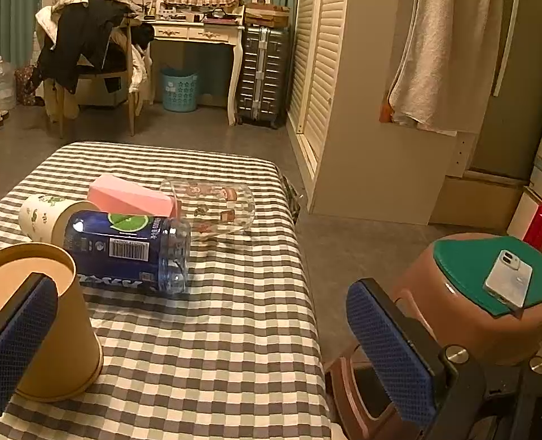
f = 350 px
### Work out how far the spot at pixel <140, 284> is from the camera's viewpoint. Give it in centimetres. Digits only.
27.9

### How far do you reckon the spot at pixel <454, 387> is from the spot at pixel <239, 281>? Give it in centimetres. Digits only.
28.3

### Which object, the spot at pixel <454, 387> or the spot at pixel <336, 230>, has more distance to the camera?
spot at pixel <336, 230>

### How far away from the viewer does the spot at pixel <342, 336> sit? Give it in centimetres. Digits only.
94.9

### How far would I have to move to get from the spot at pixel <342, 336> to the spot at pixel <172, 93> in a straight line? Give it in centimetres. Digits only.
214.4

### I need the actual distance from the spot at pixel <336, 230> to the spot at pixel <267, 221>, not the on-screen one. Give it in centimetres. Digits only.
101.7

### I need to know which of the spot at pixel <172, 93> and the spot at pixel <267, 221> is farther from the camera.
spot at pixel <172, 93>

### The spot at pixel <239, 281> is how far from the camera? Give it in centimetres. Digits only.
33.6

